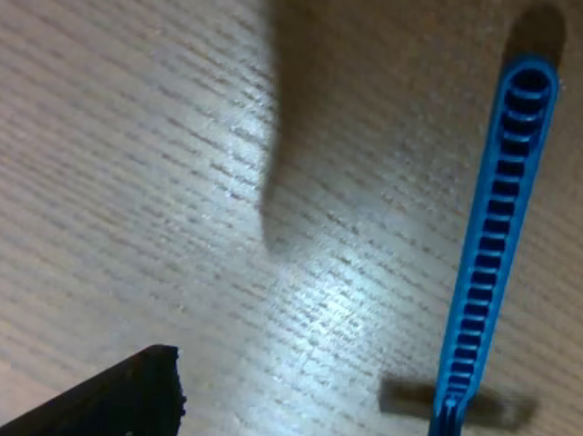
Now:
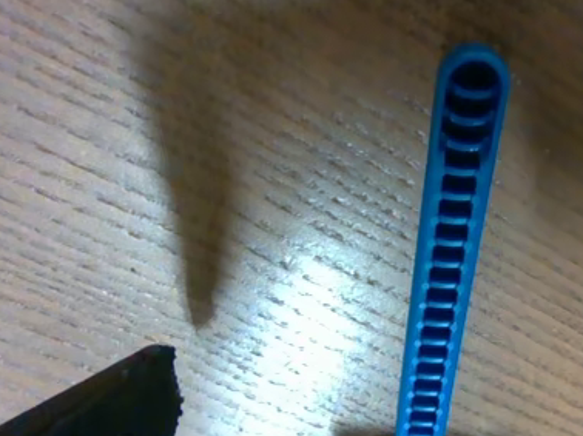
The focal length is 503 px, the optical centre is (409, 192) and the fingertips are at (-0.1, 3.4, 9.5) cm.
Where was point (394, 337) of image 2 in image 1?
[441, 298]
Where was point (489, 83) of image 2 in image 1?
[542, 86]
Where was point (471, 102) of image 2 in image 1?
[525, 102]
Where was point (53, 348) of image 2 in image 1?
[157, 289]
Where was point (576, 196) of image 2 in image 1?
out of view
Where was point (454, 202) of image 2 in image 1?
[500, 203]
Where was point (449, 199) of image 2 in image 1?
[496, 200]
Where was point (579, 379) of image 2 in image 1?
out of view
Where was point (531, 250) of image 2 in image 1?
[564, 230]
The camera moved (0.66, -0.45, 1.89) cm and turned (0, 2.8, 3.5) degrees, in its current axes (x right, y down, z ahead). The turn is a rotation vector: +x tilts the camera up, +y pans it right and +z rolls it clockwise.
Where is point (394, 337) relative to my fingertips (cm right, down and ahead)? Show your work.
In image 1: (441, 298)
Lens distortion: small
With the camera's turn undone = (441, 298) rotated by (0, -2.8, -3.5) degrees = (423, 296)
Disparity in y = 296 − 337 = -41 px
Pixels from centre = 296 − 192 = 104 px
Depth = (focal length × move down − pixels from centre × move ahead) / disparity = (503 × (-0.45) − 104 × 1.89) / (-41) = (-226.35 − 196.56) / (-41) = -422.91 / (-41) = 10.3 cm
Right of the camera = (x − centre x) × depth / focal length = (394 − 409) × 10.3 / 503 = -0.3 cm
Down from the camera = (y − centre y) × depth / focal length = (337 − 192) × 10.3 / 503 = 3.0 cm
Offset = (right, down, depth) − fingertips = (-0.3, 3.0, 10.3) − (-0.1, 3.4, 9.5) = (-0.2, -0.4, 0.8) cm
Would the fingertips close on that exact spot? maybe
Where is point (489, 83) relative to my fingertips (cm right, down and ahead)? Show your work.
In image 1: (542, 86)
Lens distortion: small
With the camera's turn undone = (542, 86) rotated by (0, -2.8, -3.5) degrees = (509, 80)
Disparity in x = 509 − 489 = 20 px
Pixels from centre = 509 − 409 = 100 px
Depth = (focal length × move right − pixels from centre × move ahead) / disparity = (503 × 0.66 − 100 × 1.89) / 20 = (331.98 − 189) / 20 = 142.98 / 20 = 7.1 cm
Right of the camera = (x − centre x) × depth / focal length = (489 − 409) × 7.1 / 503 = 1.1 cm
Down from the camera = (y − centre y) × depth / focal length = (83 − 192) × 7.1 / 503 = -1.5 cm
Offset = (right, down, depth) − fingertips = (1.1, -1.5, 7.1) − (-0.1, 3.4, 9.5) = (1.2, -4.9, -2.4) cm
Would the fingertips close on that exact spot? no
